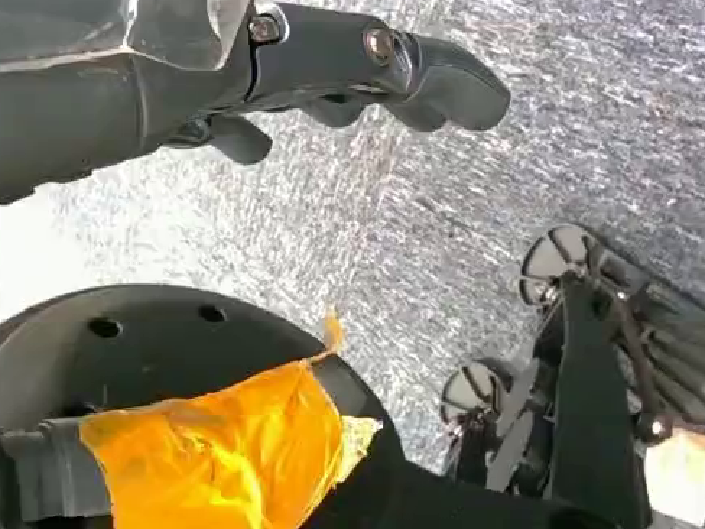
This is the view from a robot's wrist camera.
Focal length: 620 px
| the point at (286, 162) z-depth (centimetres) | 75.6 |
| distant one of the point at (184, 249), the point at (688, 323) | point at (184, 249) |
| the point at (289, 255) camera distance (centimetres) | 77.2 |
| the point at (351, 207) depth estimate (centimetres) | 69.4 |
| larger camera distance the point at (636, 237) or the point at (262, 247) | point at (262, 247) |
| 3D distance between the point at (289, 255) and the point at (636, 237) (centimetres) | 41.3 |
